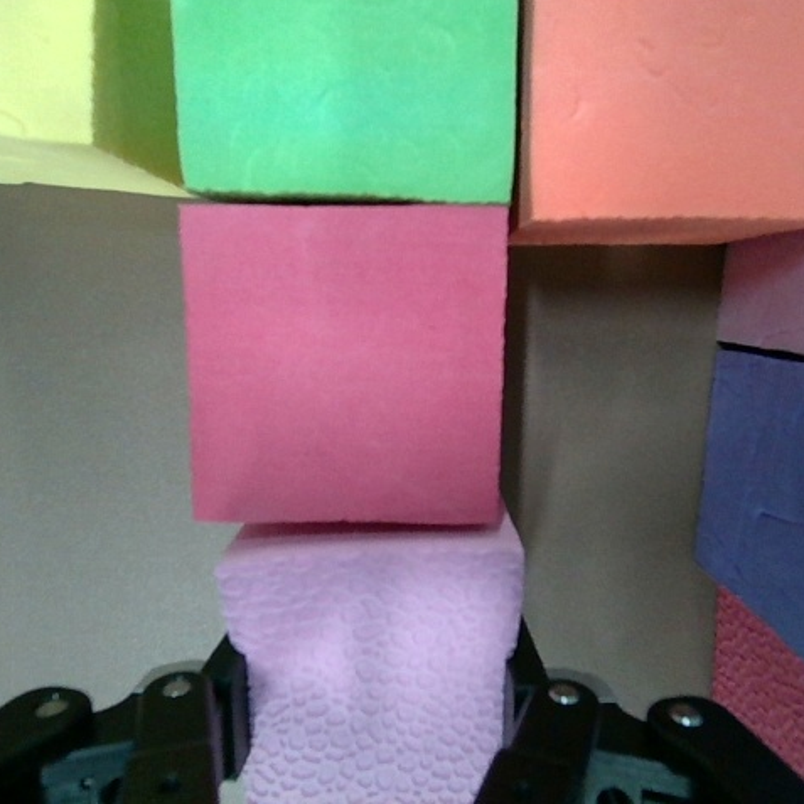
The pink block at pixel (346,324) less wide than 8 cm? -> Yes.
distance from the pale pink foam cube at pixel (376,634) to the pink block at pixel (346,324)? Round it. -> 6 cm.
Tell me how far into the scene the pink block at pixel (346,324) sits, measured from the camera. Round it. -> 12 cm.
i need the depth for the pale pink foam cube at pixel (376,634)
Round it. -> 12 cm.
